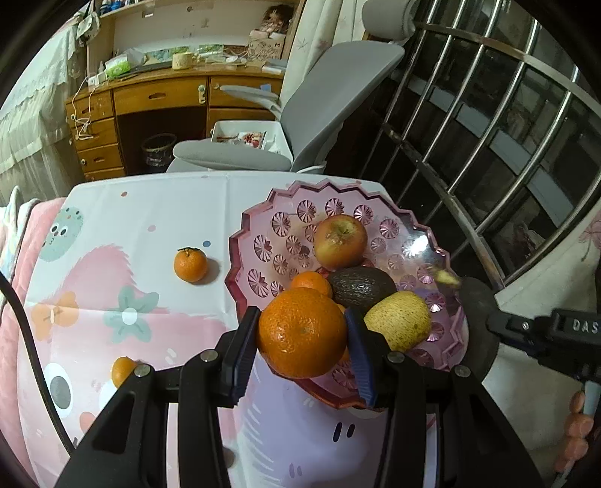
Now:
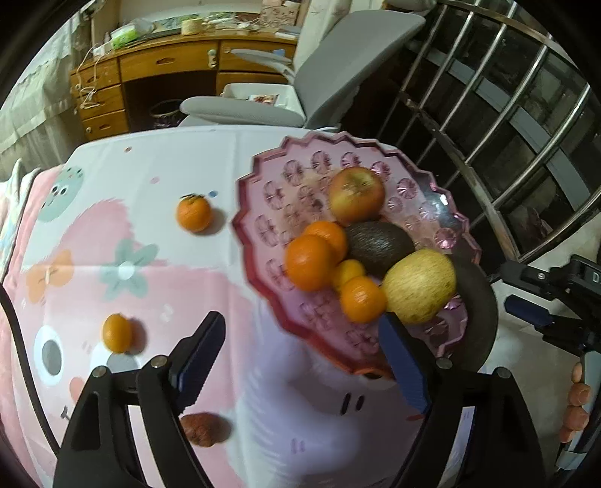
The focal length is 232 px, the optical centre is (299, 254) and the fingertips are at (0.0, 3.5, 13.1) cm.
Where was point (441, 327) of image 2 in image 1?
[424, 358]
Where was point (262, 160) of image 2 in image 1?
[251, 215]
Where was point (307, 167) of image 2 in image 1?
[294, 216]
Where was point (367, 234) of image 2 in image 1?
[349, 280]
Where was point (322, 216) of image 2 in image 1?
[309, 262]
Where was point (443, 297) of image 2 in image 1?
[410, 338]
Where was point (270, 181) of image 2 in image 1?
[259, 235]
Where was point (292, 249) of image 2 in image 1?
[280, 299]
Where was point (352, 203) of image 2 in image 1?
[335, 251]
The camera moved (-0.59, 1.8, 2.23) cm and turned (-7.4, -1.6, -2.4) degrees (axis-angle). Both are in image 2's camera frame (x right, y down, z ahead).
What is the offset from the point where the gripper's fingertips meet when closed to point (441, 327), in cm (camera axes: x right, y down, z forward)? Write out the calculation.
Match in image 1: (424, 358)
Lens distortion: too large to triangulate
Estimated depth ≈ 18.4 cm
Right of the camera ≈ 13.7 cm
Down from the camera ≈ 6.9 cm
From the fingertips = (right, down, depth) − fingertips = (13.7, 6.9, 18.4) − (0.0, 3.5, 13.1) = (13.7, 3.4, 5.3) cm
Between the fingers? no
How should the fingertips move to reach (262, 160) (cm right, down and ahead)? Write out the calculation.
Match in image 1: (251, 215)
Lens distortion: too large to triangulate
Estimated depth ≈ 20.8 cm
Right of the camera ≈ -3.5 cm
Down from the camera ≈ -9.0 cm
From the fingertips = (right, down, depth) − fingertips = (-3.5, -9.0, 20.8) − (0.0, 3.5, 13.1) = (-3.5, -12.5, 7.7) cm
Between the fingers? no
